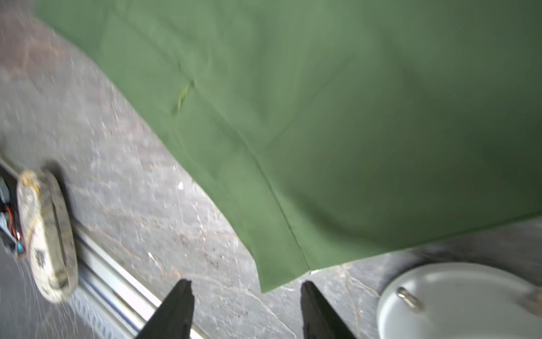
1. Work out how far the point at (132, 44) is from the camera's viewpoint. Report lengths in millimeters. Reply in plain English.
Looking through the camera, the point at (132, 44) is about 183 millimeters away.
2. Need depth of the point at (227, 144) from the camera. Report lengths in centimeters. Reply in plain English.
Looking through the camera, the point at (227, 144) is about 17 centimeters away.
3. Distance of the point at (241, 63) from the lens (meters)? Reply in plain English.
From where the picture was taken, the point at (241, 63) is about 0.15 meters away.
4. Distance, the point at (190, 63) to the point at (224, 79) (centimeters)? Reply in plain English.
The vector from the point at (190, 63) to the point at (224, 79) has a length of 3 centimeters.
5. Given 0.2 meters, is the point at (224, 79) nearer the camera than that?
Yes.
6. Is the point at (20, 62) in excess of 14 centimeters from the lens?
Yes.
